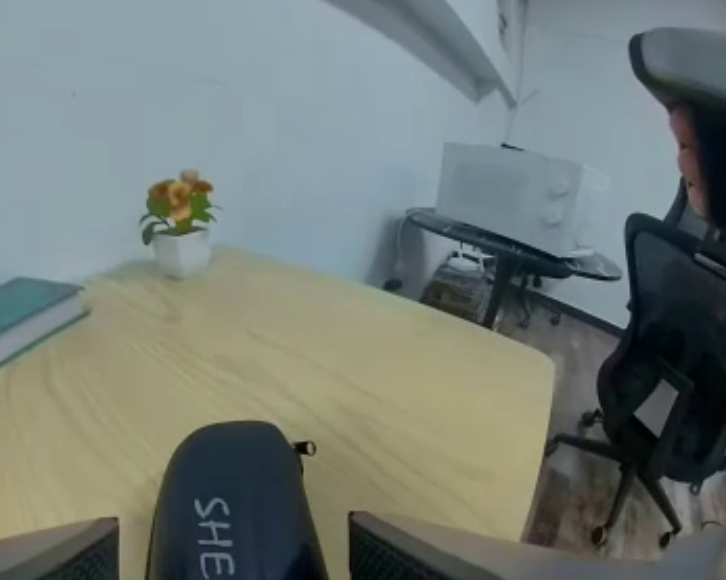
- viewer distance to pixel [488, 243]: 957 mm
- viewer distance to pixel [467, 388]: 291 mm
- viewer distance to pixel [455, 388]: 287 mm
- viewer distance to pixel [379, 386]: 270 mm
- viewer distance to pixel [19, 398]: 148 mm
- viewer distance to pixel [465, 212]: 1088 mm
